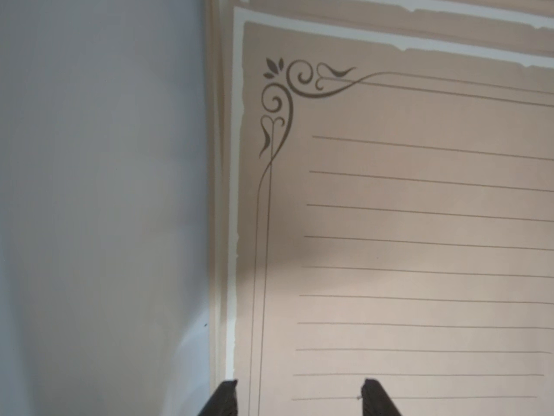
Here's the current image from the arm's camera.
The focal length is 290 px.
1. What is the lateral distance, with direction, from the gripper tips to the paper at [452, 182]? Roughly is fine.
Right by 62 mm.
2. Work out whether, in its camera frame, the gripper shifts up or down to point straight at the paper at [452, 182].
Up.
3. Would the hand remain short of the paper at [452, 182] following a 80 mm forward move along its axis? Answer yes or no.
No.
